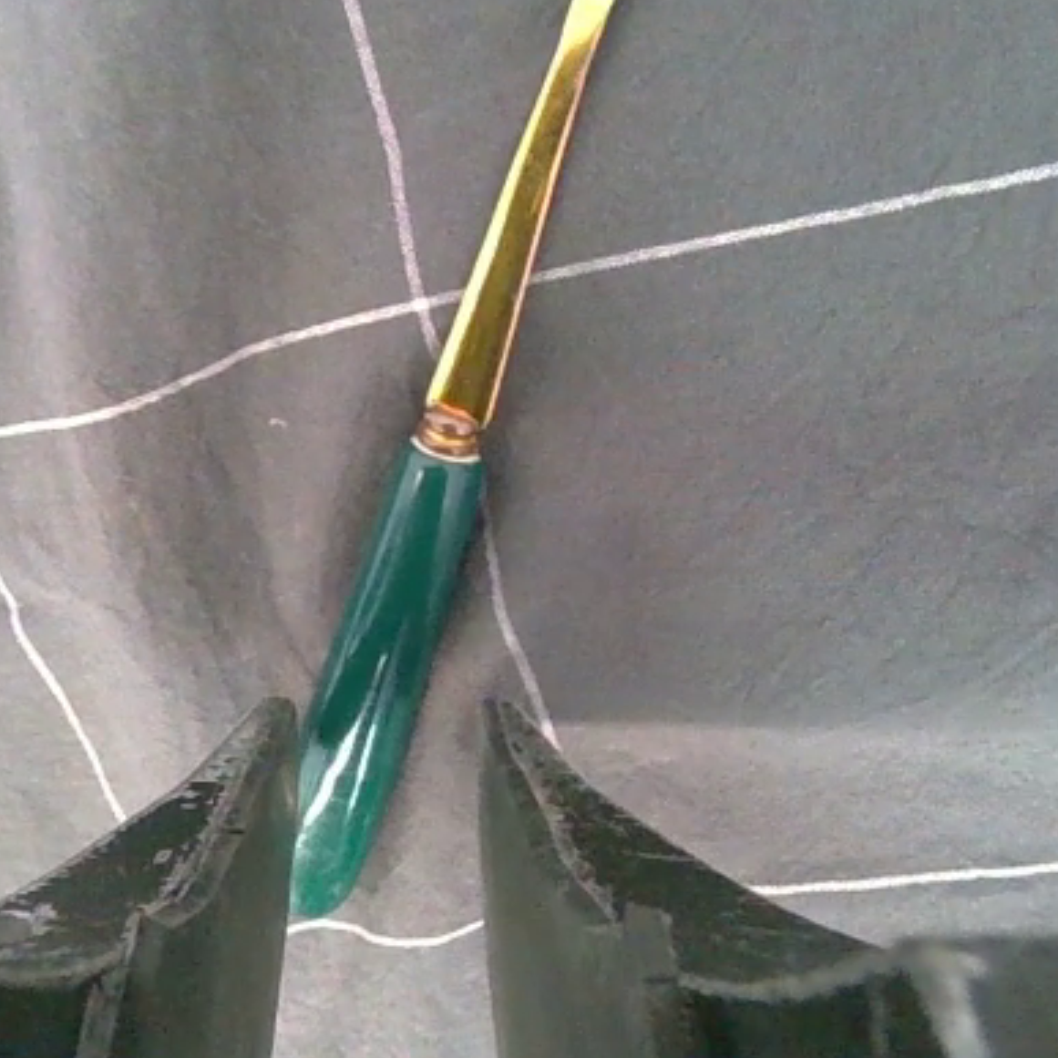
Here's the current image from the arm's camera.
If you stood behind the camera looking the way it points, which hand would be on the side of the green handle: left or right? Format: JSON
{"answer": "left"}
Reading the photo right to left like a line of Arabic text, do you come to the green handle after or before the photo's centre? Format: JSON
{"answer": "after"}
